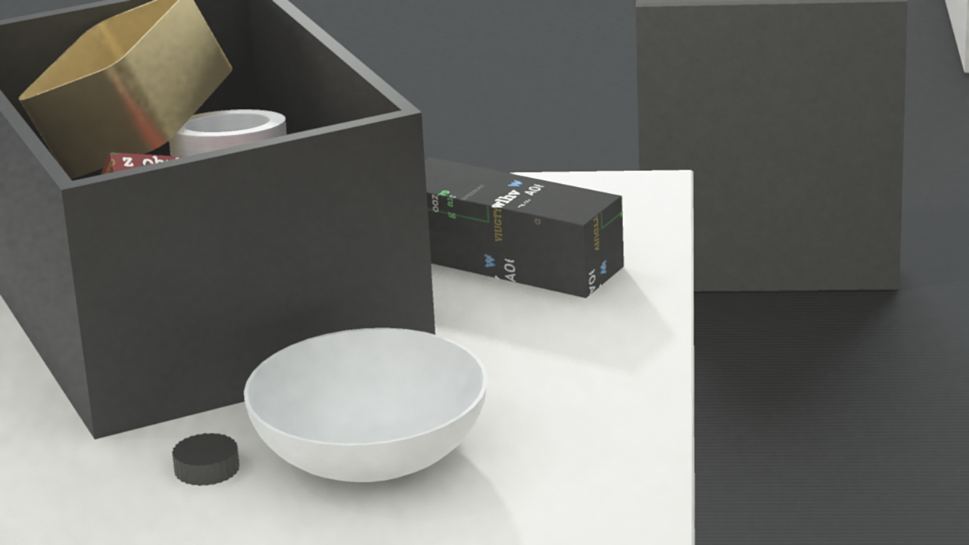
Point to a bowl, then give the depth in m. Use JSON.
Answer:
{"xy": [366, 402], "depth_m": 2.016}

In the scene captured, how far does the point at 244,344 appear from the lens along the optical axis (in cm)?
203.0

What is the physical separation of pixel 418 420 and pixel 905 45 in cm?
197.1

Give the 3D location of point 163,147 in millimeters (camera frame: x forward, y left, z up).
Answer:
(2363, 303, 119)

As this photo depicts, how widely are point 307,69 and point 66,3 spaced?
10.730 ft

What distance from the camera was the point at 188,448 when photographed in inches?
76.76

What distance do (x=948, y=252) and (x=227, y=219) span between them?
7.594 feet

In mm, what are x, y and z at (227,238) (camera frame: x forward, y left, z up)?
(1986, 204, 27)

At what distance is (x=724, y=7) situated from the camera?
3778mm

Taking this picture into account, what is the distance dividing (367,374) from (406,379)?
33mm

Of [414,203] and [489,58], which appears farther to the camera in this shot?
[489,58]

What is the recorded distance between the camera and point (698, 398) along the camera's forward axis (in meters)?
3.68

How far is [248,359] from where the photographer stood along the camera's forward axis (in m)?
2.04

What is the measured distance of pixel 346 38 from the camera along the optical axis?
16.767 feet

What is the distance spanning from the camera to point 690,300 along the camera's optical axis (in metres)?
2.18

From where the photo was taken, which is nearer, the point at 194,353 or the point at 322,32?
the point at 194,353

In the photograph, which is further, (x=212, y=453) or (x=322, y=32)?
(x=322, y=32)

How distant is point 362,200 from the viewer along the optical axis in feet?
6.64

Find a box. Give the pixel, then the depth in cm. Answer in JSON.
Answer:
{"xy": [523, 228], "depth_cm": 219.5}
